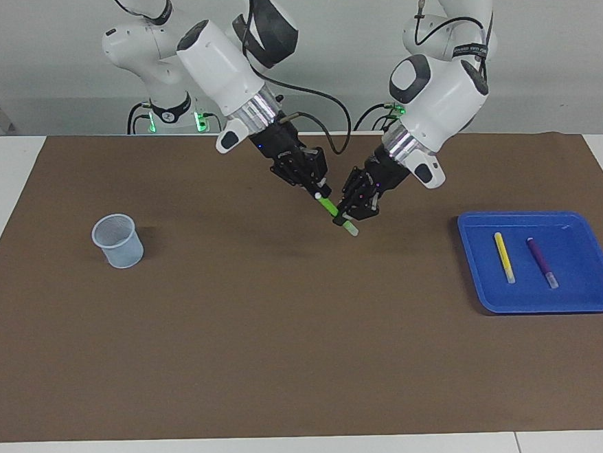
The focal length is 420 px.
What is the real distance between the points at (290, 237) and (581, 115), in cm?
185.3
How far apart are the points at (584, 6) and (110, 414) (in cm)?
204.4
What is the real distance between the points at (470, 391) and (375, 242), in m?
0.377
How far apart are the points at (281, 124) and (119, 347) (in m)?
0.572
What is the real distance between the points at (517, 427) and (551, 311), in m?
0.267
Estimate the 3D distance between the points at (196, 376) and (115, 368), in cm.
16.6
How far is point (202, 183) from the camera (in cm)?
113.1
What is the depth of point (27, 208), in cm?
107.0
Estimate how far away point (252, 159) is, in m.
1.183
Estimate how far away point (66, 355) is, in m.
0.861
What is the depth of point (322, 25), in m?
1.651
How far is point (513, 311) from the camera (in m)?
0.917
